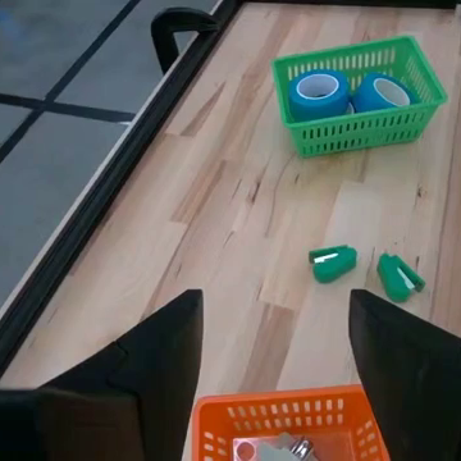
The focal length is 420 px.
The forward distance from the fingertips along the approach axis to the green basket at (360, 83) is 35.8 centimetres.
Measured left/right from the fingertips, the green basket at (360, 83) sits 11.2 centimetres right.
